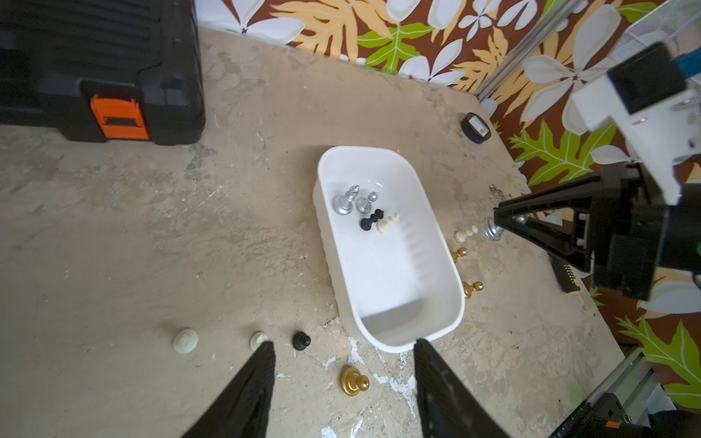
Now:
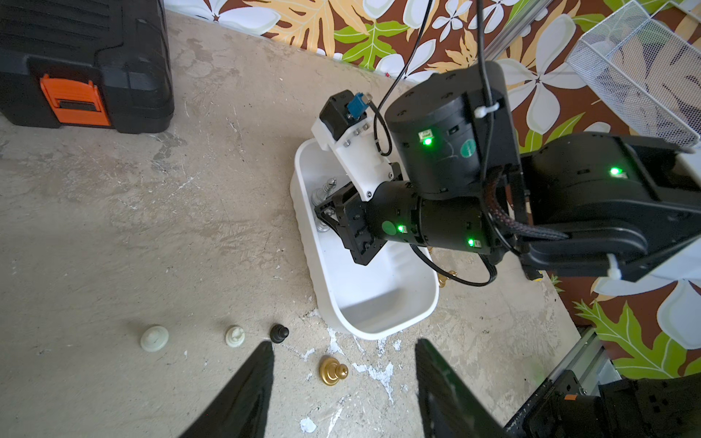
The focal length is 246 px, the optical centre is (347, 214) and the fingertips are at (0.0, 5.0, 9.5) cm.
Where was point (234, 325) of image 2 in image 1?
[258, 330]
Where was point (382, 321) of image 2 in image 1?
[404, 331]
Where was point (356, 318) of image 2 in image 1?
[377, 327]
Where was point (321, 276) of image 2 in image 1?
[341, 281]
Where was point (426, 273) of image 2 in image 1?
[451, 283]
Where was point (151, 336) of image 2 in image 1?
[182, 339]
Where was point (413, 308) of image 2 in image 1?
[437, 320]
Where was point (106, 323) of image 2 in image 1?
[143, 324]
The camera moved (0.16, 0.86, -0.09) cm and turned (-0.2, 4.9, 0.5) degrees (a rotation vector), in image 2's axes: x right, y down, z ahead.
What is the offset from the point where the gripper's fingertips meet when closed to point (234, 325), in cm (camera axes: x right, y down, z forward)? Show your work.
Match in image 1: (258, 330)
Lens distortion: small
Corrected for the turn = (258, 330) rotated by (0.2, -4.9, -0.5) degrees = (235, 334)
Parallax in y = 334 - 325 = 9 px, too small to triangulate
Depth by eye ~ 25.5 cm
Right of the camera ~ -11.8 cm
Down from the camera ~ 10.7 cm
From the fingertips = (right, down, depth) - fingertips = (-11.8, 10.7, 25.5) - (0.0, 5.0, 9.5) = (-11.8, 5.7, 16.0) cm
Between the fingers? no
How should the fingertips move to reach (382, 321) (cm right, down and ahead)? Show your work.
Match in image 1: (404, 331)
Lens distortion: small
Corrected for the turn = (404, 331) rotated by (0.2, -4.9, -0.5) degrees = (383, 328)
Parallax in y = 328 - 321 = 7 px, too small to triangulate
Depth by eye ~ 31.5 cm
Right of the camera ~ 4.5 cm
Down from the camera ~ 12.7 cm
From the fingertips = (right, down, depth) - fingertips = (4.5, 12.7, 31.5) - (0.0, 5.0, 9.5) = (4.5, 7.7, 22.0) cm
Between the fingers? no
